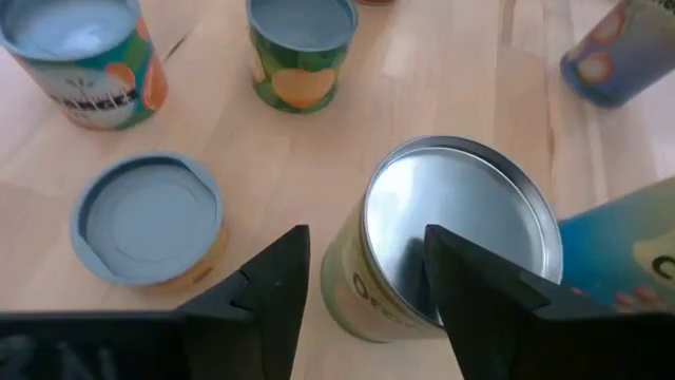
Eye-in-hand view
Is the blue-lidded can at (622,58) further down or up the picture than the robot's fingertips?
up
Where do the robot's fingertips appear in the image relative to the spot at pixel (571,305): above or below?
above
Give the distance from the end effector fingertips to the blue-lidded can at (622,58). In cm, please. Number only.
28.2
